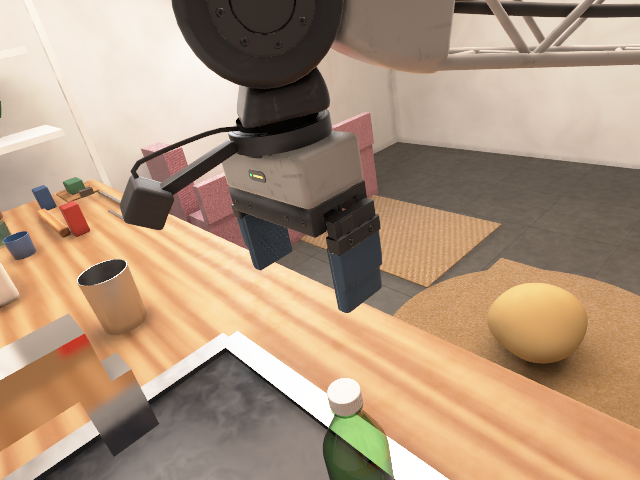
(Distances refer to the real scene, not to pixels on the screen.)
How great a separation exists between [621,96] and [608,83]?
0.123m

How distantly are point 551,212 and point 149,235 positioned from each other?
2.480 metres

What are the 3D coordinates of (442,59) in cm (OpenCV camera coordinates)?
(7.4, -10.9, 27.1)

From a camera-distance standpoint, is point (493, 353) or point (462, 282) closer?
point (493, 353)

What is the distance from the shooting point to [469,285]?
7.668 feet

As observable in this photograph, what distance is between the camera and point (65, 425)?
0.743 metres

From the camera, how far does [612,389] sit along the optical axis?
1641 mm

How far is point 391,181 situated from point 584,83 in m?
1.525

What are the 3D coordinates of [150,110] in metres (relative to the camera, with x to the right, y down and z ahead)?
(-1.085, -0.829, 2.864)

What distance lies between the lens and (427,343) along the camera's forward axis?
0.761 m

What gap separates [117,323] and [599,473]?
85.6 centimetres

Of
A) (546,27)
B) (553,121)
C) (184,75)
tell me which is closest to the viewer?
(184,75)

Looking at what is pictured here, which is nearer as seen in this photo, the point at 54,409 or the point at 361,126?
the point at 54,409

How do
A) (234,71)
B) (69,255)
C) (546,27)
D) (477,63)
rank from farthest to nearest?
(546,27), (69,255), (477,63), (234,71)

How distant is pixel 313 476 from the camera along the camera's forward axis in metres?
0.569

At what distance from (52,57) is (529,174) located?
3127mm

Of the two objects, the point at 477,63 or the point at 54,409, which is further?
the point at 54,409

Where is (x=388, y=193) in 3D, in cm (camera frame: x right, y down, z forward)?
(54.2, -36.8, 353.7)

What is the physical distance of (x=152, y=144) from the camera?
281.7 cm

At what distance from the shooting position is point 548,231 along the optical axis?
2.653 meters

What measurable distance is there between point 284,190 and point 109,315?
2.541ft

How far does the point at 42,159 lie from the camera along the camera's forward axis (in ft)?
8.290

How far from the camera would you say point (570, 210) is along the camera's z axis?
2819 millimetres
